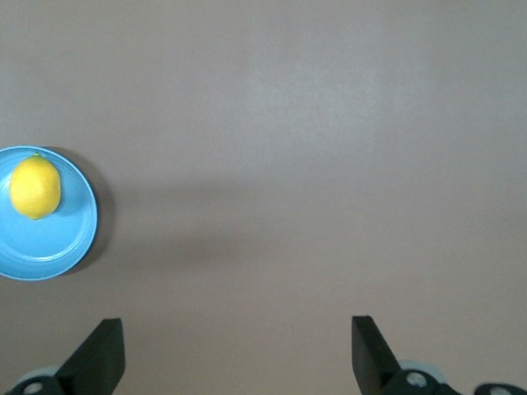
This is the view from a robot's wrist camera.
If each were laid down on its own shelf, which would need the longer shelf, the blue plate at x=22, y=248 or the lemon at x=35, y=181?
the blue plate
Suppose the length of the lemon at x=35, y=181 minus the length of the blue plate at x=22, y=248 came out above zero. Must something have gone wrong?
yes
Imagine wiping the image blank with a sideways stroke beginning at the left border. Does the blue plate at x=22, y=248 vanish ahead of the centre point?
yes
